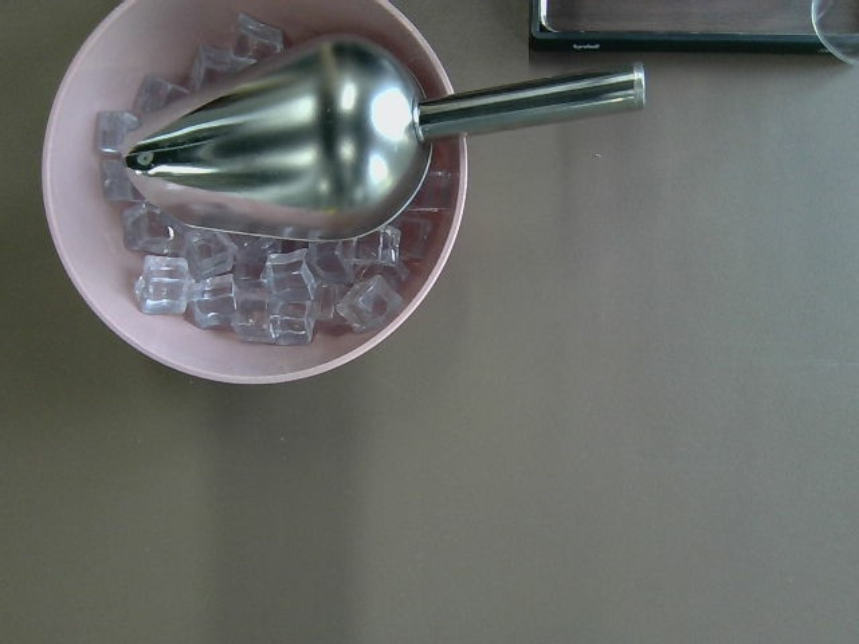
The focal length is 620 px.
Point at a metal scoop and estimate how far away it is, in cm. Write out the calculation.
Position in the image: (309, 146)
Endpoints: (347, 37), (417, 190)
Span in pixels = √((417 - 347)² + (190 - 37)²) = 168 px
Actual span ≈ 7.3 cm
Distance = focal length × actual span / span in pixels = 620 × 7.3 / 168 = 26.9 cm
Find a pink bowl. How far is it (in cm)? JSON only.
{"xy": [148, 36], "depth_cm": 31.0}
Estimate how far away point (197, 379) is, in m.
0.389
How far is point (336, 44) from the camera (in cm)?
27.7
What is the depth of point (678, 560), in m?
0.380
